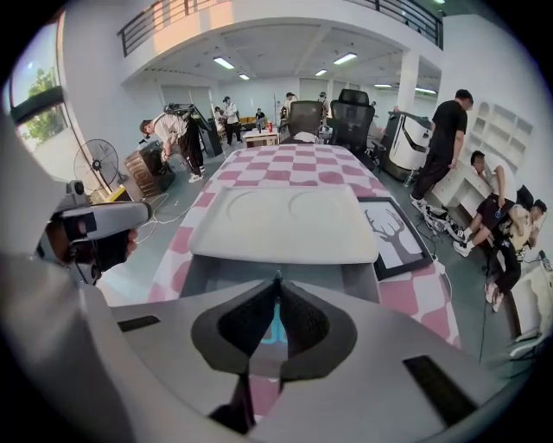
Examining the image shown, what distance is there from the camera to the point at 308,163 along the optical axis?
462 mm

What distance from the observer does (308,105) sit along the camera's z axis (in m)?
1.485

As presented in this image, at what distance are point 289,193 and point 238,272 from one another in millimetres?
161

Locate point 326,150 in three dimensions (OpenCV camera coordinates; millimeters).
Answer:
(222, -310, 556)

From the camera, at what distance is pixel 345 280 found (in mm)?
181

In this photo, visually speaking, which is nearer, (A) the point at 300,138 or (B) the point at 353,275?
(B) the point at 353,275

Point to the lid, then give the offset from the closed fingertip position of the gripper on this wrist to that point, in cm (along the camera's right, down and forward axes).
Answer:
(277, 224), offset (0.6, -4.3, 7.7)

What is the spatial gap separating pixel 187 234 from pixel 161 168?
299.4 cm

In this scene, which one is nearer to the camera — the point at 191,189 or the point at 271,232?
the point at 271,232

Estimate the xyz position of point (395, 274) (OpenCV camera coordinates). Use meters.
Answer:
(0.201, 0.100, 0.171)

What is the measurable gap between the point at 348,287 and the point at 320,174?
1.116 ft

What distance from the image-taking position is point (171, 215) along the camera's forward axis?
1574mm

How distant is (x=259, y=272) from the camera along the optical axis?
20.6cm

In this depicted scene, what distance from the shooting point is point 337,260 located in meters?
0.142

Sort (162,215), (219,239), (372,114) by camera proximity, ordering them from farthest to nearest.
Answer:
(162,215), (372,114), (219,239)

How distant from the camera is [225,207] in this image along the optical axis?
0.212m

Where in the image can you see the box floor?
(219, 278)

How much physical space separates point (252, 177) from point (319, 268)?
13.37 inches

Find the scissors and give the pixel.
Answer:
(273,330)

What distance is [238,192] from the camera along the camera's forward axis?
238mm
